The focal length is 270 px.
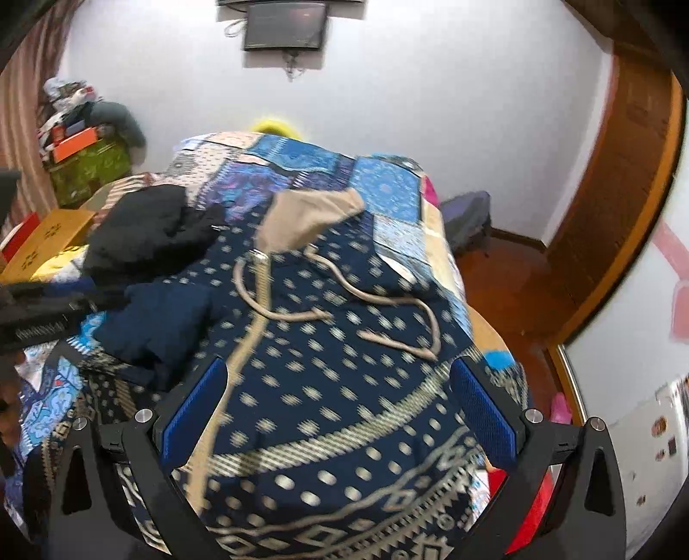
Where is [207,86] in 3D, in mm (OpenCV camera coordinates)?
(-696, -1072, 1011)

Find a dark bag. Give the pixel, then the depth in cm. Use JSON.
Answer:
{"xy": [465, 220], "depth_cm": 127.2}

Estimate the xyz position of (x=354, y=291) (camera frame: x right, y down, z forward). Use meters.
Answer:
(0.018, 0.006, 0.273)

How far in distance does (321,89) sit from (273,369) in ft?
4.522

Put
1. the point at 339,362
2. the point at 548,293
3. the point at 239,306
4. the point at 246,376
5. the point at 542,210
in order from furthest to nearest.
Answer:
1. the point at 542,210
2. the point at 548,293
3. the point at 239,306
4. the point at 339,362
5. the point at 246,376

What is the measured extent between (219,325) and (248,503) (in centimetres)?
20.2

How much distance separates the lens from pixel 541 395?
80.4 cm

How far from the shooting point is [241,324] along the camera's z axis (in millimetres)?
282

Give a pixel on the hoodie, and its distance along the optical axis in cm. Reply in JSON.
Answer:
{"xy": [345, 345], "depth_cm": 25.5}

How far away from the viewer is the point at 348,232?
1.180 ft

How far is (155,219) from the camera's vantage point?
394mm

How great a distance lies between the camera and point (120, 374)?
7.90 inches

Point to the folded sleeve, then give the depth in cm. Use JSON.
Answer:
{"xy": [159, 319], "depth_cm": 23.1}

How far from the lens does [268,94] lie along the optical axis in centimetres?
109.5

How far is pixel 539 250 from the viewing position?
169.5 cm

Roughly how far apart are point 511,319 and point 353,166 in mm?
1063

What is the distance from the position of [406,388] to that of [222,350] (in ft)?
0.584

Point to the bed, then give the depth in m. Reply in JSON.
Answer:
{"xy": [302, 160], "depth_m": 0.657}

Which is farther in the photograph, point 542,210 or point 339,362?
point 542,210

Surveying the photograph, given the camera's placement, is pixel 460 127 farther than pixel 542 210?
No

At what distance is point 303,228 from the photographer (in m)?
0.335
